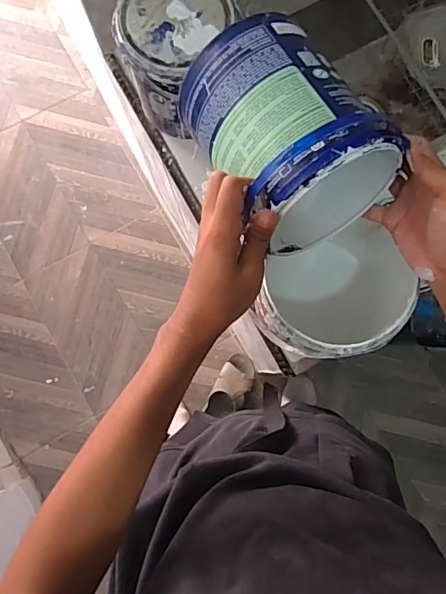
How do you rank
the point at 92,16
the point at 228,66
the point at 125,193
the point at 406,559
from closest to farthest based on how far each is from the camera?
the point at 406,559 → the point at 228,66 → the point at 92,16 → the point at 125,193

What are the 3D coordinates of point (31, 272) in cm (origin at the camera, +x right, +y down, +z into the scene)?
(-64.2, -8.3, 162.0)

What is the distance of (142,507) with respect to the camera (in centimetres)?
46.7

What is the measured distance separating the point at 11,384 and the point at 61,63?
117.2 cm

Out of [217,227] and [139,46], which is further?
[139,46]

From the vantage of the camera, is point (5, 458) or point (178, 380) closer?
point (178, 380)

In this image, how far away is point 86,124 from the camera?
1.720m

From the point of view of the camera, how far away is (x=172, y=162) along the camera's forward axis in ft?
2.462

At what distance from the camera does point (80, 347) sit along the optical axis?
1565 mm

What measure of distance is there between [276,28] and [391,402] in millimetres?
1341

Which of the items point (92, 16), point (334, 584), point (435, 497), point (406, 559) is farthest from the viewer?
point (435, 497)

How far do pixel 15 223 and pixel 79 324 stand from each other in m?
0.430

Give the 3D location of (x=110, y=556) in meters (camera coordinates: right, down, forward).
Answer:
(-0.088, 0.206, 0.375)

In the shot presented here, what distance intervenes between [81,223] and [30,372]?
522mm

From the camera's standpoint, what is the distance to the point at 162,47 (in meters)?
0.586

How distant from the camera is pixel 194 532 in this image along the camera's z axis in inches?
16.13

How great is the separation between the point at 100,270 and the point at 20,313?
292mm

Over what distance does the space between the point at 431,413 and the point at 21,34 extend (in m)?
2.012

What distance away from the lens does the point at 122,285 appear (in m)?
1.574

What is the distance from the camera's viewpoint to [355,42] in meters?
0.959

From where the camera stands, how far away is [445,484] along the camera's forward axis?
4.698 ft

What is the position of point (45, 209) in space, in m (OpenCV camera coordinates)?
(-0.613, -0.304, 1.662)
